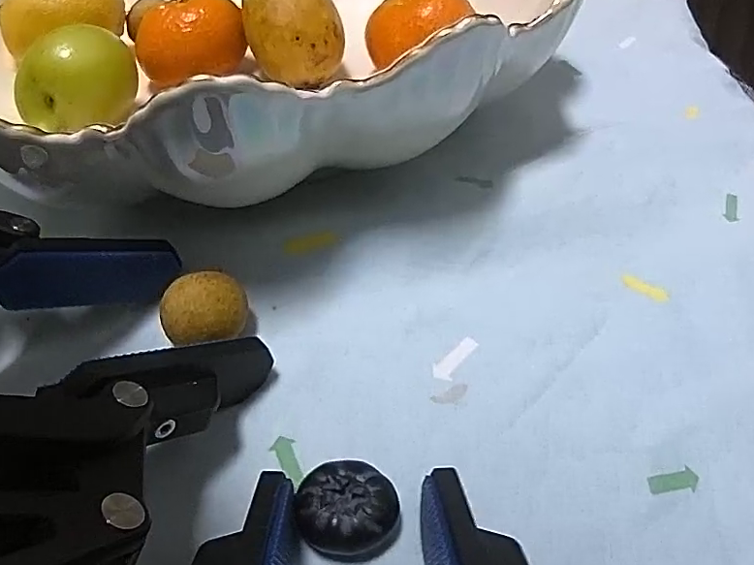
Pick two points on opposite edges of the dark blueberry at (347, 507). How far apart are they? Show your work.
True size ≈ 2.1 cm
Endpoints: (347, 459), (347, 562)
Apparent size = 562 − 459 = 103 px
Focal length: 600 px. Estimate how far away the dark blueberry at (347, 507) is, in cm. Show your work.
Depth = focal length × true size ÷ apparent size = 600 × 2.1 ÷ 103 = 12.2 cm
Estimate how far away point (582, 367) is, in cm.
14.4
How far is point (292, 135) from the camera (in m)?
0.13
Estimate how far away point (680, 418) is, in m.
0.13
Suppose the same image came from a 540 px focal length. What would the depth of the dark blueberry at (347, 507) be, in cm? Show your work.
Depth = focal length × true size ÷ apparent size = 540 × 2.1 ÷ 103 = 11.0 cm
